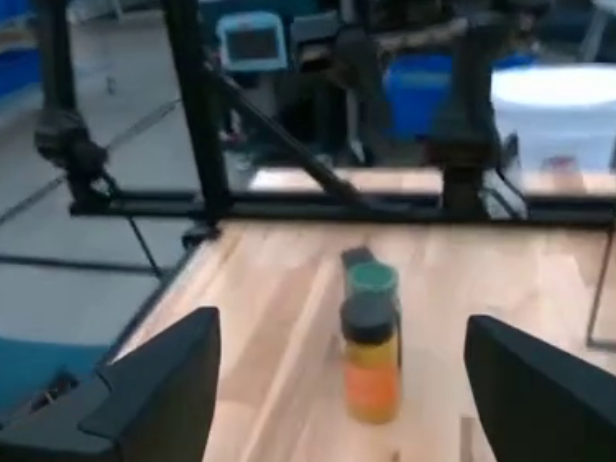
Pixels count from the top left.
### How far am I from the black lid at <368, 311>, measured at the fingertips (inches)?
12.9 inches

